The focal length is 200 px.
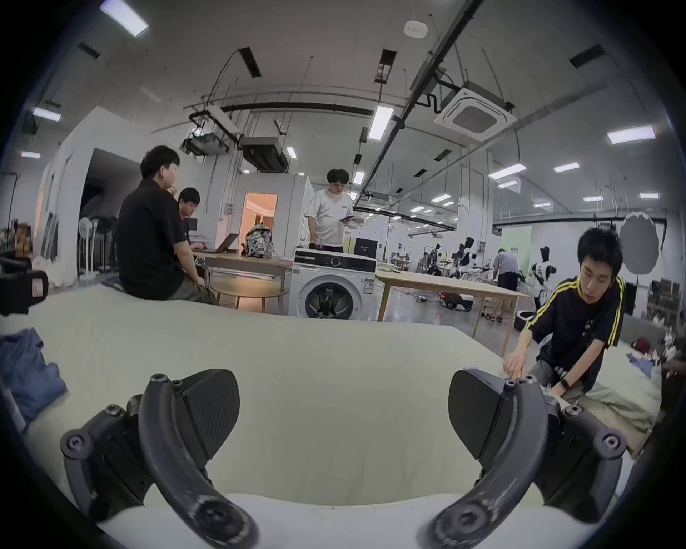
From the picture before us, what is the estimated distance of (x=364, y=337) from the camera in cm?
77.3

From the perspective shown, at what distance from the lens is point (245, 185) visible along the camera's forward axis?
588.1cm

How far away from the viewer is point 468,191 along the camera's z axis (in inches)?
218.83

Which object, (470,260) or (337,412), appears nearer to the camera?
(337,412)

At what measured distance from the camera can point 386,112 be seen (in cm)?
278.7

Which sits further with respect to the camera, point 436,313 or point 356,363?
point 436,313

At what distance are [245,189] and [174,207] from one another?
6286 millimetres

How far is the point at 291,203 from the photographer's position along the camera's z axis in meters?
6.087

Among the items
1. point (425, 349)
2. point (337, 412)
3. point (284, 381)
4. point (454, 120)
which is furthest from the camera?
point (454, 120)

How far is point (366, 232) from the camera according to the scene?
800.5cm

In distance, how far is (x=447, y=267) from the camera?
6077mm

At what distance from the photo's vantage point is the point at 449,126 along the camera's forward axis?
2.561 metres

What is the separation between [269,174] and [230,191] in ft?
4.528

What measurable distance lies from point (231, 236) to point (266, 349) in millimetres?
1353

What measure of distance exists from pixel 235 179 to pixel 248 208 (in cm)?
112.7

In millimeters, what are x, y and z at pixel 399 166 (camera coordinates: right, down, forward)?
(2467, -4739, 7888)

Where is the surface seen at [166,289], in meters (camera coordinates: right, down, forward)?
(-0.873, 0.075, 0.757)

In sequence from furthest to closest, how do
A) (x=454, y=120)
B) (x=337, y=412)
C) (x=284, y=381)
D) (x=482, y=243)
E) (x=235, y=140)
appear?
(x=482, y=243) > (x=235, y=140) > (x=454, y=120) > (x=284, y=381) > (x=337, y=412)

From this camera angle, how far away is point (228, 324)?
0.694 meters

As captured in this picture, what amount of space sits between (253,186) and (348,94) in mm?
4252

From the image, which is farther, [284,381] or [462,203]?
[462,203]

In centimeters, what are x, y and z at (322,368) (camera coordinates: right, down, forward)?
(-5.8, 26.0, 52.5)

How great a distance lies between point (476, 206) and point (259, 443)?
740.1 centimetres
